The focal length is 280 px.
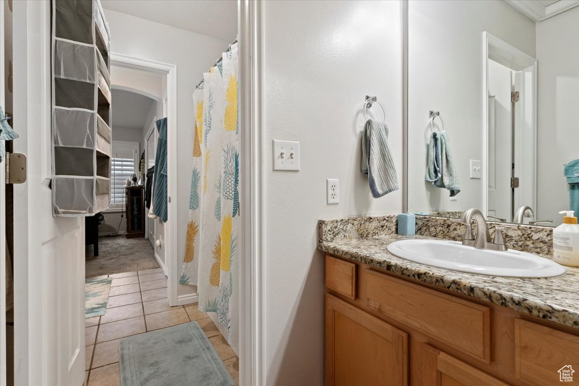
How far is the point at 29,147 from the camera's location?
0.87 metres

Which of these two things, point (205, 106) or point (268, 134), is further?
point (205, 106)

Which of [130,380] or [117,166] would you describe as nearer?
[130,380]

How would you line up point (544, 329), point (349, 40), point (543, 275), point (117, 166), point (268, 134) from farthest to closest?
point (117, 166) → point (349, 40) → point (268, 134) → point (543, 275) → point (544, 329)

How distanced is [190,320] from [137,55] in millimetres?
2244

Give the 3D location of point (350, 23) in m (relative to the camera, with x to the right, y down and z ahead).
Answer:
(0.29, -0.81, 1.34)

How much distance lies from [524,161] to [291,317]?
1127 mm

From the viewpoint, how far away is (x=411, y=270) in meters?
0.84

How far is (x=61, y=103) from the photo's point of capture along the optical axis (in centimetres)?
108

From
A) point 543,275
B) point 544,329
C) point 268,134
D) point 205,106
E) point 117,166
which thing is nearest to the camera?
point 544,329

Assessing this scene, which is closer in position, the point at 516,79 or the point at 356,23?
the point at 516,79

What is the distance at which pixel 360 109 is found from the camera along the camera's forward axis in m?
1.36

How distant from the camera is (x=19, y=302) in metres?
0.83

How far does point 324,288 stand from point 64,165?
1178mm

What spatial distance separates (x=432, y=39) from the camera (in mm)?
1472

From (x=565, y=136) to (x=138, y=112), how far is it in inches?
231

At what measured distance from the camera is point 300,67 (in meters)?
1.19

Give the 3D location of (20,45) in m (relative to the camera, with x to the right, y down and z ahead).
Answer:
(-0.81, -0.44, 0.84)

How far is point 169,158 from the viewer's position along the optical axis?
2.54 m

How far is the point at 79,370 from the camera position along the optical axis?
1389mm

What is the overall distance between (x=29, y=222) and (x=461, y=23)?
1.91m

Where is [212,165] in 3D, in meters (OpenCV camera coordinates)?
(-0.57, -0.20, 2.05)

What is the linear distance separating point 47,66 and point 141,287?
2515 mm
